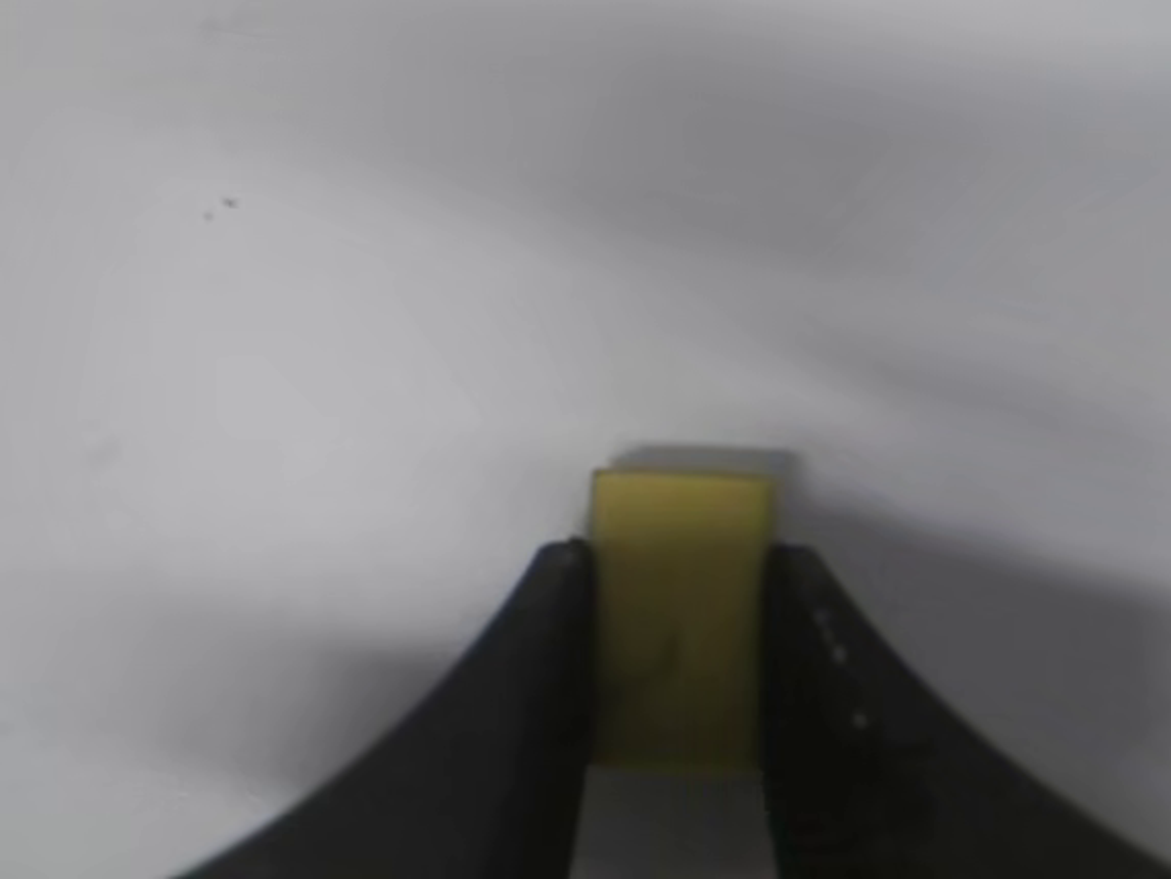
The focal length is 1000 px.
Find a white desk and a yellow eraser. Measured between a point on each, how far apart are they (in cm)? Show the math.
White desk: at (409, 207), depth: about 13.1 cm
Yellow eraser: at (687, 604), depth: about 11.6 cm
Gap in the image plane: about 6.0 cm
Depth gap = 13.1 - 11.6 = 1.5 cm
Straight-line distance = sqrt(gap in the image plane^2 + depth gap^2) = sqrt(6.0^2 + 1.5^2) = 6.2 cm
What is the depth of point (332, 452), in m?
0.131
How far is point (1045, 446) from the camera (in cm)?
12.7
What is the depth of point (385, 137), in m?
0.132
